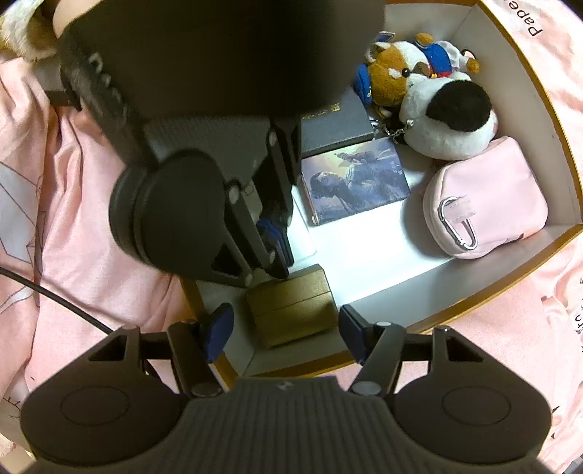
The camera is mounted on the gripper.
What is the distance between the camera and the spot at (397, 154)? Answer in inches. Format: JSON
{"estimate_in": 9.0}
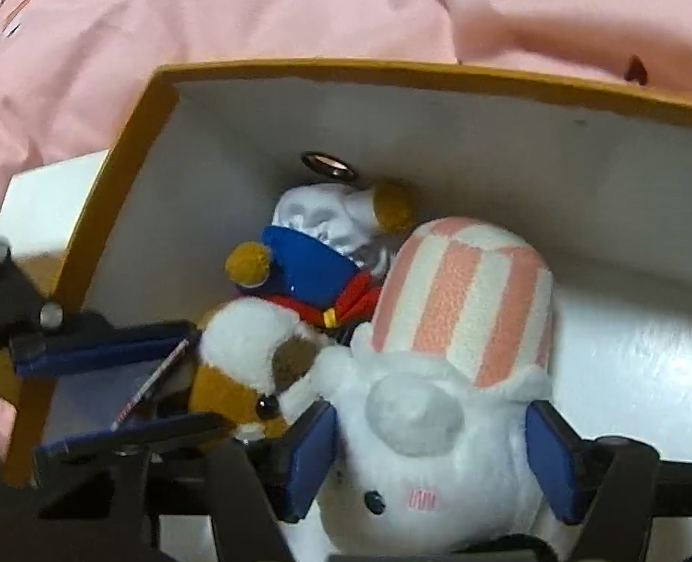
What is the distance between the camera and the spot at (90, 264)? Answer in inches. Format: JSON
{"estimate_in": 6.6}
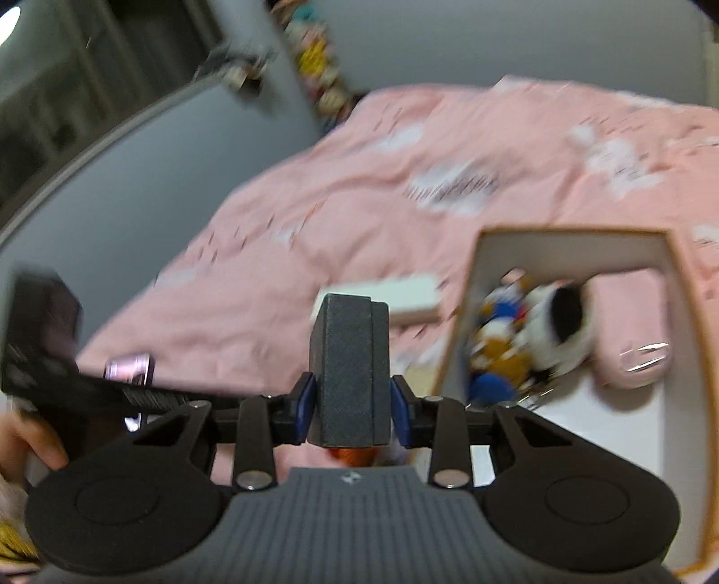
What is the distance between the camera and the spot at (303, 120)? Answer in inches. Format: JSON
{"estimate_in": 76.5}
